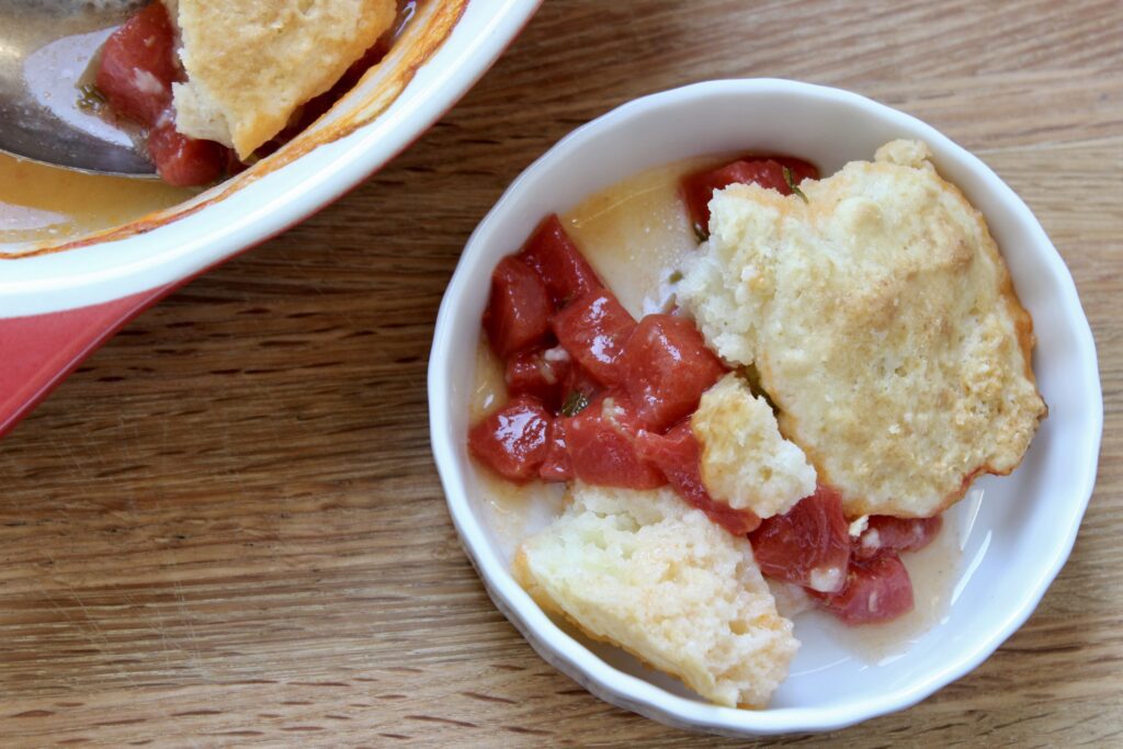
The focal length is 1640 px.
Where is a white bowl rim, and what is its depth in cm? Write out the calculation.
Position in the image: (636, 685)
Opposite edges: (647, 713), (860, 95)
Apparent size = sqrt((860 - 647)^2 + (713 - 95)^2) = 654 px
Physical size: about 11.7 cm
Depth = focal length * physical size / apparent size = 1640 * 11.7 / 654 = 29.3 cm
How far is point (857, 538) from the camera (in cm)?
30.4
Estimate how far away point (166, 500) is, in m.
0.32
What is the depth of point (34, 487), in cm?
31.6
